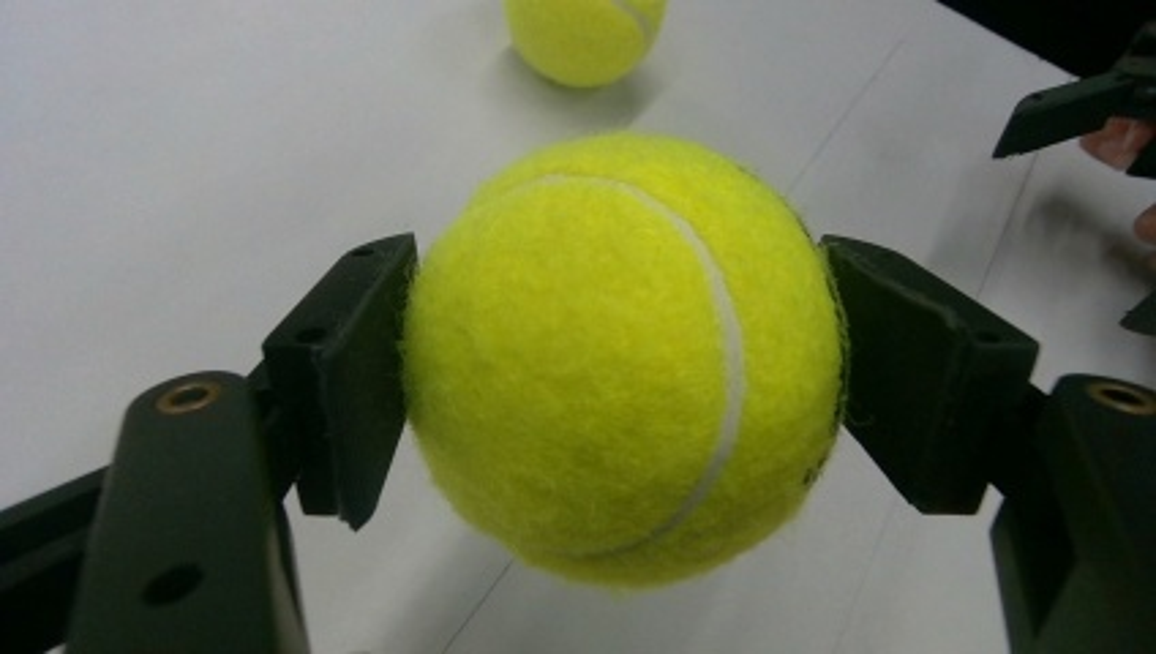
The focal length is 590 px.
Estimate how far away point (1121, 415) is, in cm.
6.7
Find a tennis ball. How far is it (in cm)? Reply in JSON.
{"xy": [622, 344], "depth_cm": 7.6}
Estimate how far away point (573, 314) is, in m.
0.078
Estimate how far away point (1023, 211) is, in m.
0.293
